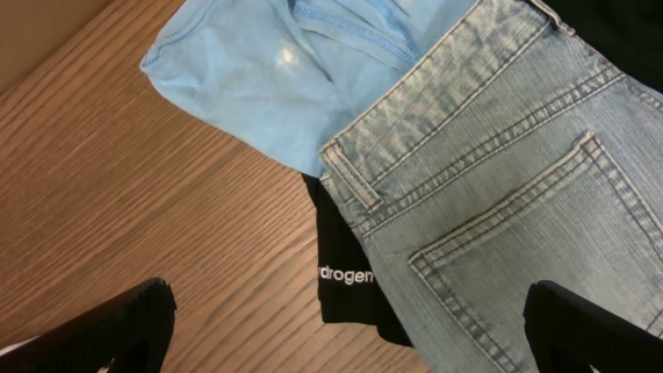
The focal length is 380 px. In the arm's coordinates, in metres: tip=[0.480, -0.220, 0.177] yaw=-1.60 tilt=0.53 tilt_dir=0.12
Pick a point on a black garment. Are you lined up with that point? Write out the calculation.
Black garment: at (344, 259)
Spot straight below the gripper: (369, 237)
Gap right in the picture ≈ -0.017 m
Gap up in the picture ≈ -0.018 m
Picture right, in the arm's axes = (cos(yaw), sin(yaw)) = (cos(-1.60), sin(-1.60)) = (-0.029, -1.000)
Picture up, in the arm's axes = (-sin(yaw), cos(yaw)) = (1.000, -0.029)
Move = gap right × picture right + gap up × picture up = -0.017 × (-0.029, -1.000) + (-0.018) × (1.000, -0.029) = (-0.018, 0.018) m
Target = tip + move = (0.480, -0.220) + (-0.018, 0.018) = (0.462, -0.202) m
Length of the move = √((-0.018)² + 0.018²) = 0.025 m
Lined up (within 0.02 m)? 0.025 ≥ 0.02, so no
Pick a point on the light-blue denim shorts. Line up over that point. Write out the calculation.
Light-blue denim shorts: at (538, 164)
Spot straight below the gripper: (369, 237)
Gap right in the picture ≈ 0.101 m
Gap up in the picture ≈ 0.046 m
Picture right, in the arm's axes = (cos(yaw), sin(yaw)) = (cos(-1.60), sin(-1.60)) = (-0.029, -1.000)
Picture up, in the arm's axes = (-sin(yaw), cos(yaw)) = (1.000, -0.029)
Move = gap right × picture right + gap up × picture up = 0.101 × (-0.029, -1.000) + 0.046 × (1.000, -0.029) = (0.043, -0.102) m
Target = tip + move = (0.480, -0.220) + (0.043, -0.102) = (0.523, -0.322) m
Length of the move = √(0.043² + (-0.102)²) = 0.111 m
Lined up before the move (within 0.02 m)? 0.111 ≥ 0.02, so no
